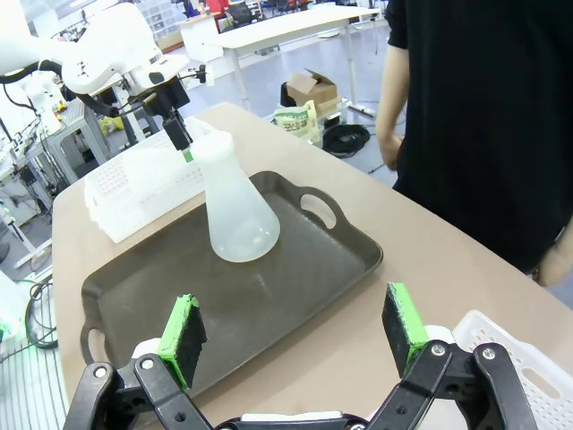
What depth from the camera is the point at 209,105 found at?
127.92 inches

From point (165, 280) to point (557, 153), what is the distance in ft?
1.962

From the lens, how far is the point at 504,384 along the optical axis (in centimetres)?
6.6

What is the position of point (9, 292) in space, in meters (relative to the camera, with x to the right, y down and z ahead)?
(-0.727, 0.183, 0.611)

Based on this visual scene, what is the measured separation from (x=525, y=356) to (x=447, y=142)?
1.117 feet

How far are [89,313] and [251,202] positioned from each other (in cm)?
29.9

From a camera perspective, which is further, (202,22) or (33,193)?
(202,22)

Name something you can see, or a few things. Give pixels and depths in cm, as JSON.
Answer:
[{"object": "tray", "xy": [219, 300], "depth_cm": 42.1}, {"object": "upright flask", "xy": [235, 215], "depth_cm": 40.8}]

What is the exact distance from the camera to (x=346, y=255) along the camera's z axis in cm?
43.7

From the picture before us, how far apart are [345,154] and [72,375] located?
6.551ft

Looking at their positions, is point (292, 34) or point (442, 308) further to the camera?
point (292, 34)

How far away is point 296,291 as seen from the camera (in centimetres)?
41.1

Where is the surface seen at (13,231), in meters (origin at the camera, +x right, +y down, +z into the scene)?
(-2.073, 0.068, 1.838)

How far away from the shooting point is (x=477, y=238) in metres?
0.502

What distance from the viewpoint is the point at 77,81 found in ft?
1.382

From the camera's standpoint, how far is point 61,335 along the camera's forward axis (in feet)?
1.374

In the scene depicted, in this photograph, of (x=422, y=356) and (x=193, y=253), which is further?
(x=193, y=253)

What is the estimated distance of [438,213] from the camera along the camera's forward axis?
544 millimetres
